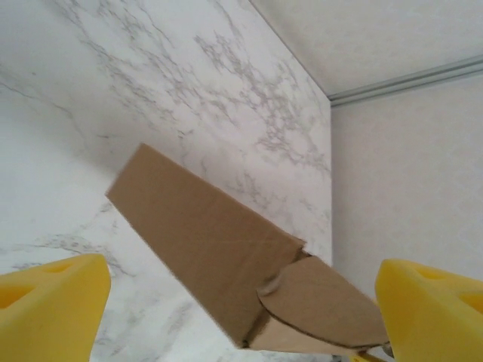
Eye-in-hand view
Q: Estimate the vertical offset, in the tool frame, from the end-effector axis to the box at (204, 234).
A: down by 1.1 inches
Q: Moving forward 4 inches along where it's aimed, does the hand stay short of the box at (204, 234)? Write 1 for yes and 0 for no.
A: 0
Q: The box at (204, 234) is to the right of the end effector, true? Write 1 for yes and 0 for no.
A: 0
